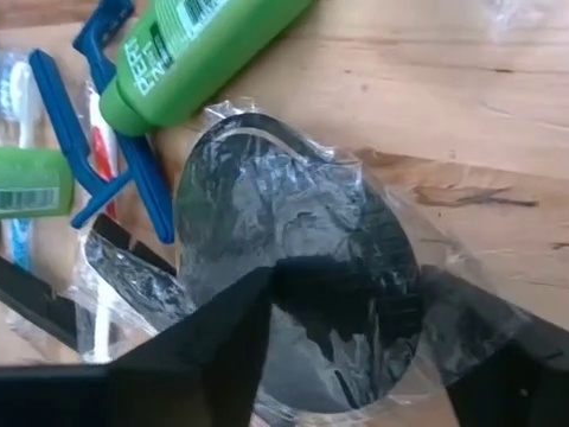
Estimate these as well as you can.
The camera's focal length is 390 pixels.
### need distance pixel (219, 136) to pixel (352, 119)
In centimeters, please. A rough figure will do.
4 cm.

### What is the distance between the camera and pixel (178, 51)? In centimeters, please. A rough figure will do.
13 cm.

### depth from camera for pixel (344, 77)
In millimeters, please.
115 mm.

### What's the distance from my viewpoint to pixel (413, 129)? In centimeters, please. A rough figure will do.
10 cm.

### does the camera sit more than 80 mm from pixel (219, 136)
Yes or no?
Yes.

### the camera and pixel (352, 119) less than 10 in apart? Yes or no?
Yes.

